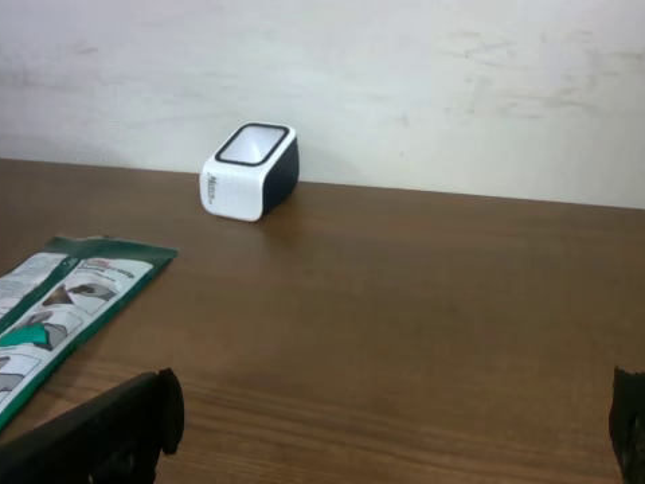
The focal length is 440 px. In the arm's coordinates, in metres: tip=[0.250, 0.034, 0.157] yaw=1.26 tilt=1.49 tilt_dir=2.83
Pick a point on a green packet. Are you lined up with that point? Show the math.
Green packet: pixel (43, 308)
Where the gripper would land if it went straight down: below the image
Gap right in the image: about -0.278 m
Gap up in the image: about 0.213 m
Image right, in the arm's axes = (cos(yaw), sin(yaw)) = (cos(1.26), sin(1.26)) = (0.306, 0.952)
Image up, in the arm's axes = (-sin(yaw), cos(yaw)) = (-0.952, 0.306)
Move = gap right * image right + gap up * image up = -0.278 * (0.306, 0.952) + 0.213 * (-0.952, 0.306) = (-0.288, -0.199) m
Goal = tip + move = (0.250, 0.034) + (-0.288, -0.199) = (-0.038, -0.165) m
Distance to move = sqrt((-0.288)^2 + (-0.199)^2) = 0.350 m
Lined up (within 0.02 m)? 0.350 >= 0.02, so no
